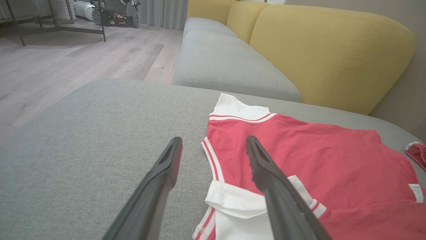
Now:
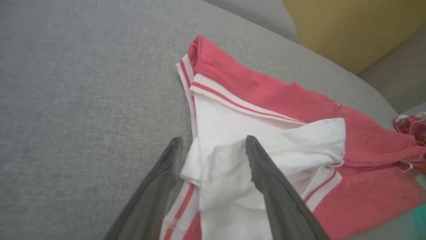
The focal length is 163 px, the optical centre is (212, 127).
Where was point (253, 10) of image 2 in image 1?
[256, 85]
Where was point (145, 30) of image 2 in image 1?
[183, 119]
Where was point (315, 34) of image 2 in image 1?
[314, 90]
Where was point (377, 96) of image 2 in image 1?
[385, 132]
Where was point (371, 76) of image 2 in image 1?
[384, 113]
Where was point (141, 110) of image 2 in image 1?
[183, 162]
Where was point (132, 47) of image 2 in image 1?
[178, 130]
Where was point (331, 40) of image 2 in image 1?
[329, 92]
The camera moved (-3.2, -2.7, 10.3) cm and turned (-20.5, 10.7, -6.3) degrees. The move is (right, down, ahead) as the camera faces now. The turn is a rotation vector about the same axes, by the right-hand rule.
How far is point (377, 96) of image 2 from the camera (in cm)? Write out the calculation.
In image 1: (385, 132)
Lens distortion: too large to triangulate
Depth by eye ≈ 44.1 cm
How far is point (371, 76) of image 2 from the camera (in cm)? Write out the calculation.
In image 1: (384, 113)
Lens distortion: too large to triangulate
Depth by eye ≈ 65.6 cm
